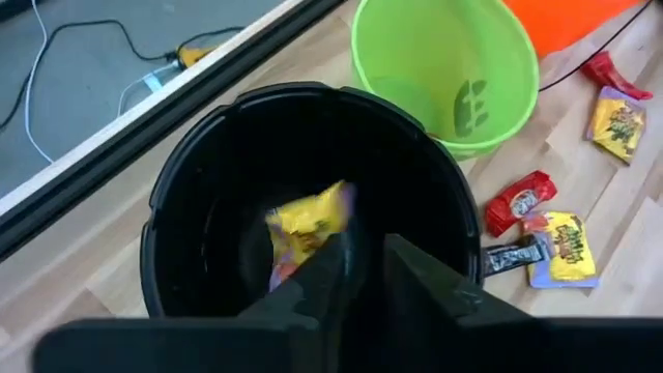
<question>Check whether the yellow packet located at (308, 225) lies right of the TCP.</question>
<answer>no</answer>
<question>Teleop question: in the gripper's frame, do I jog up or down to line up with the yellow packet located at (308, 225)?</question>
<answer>down</answer>
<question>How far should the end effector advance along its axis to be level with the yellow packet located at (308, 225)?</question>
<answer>140 millimeters</answer>
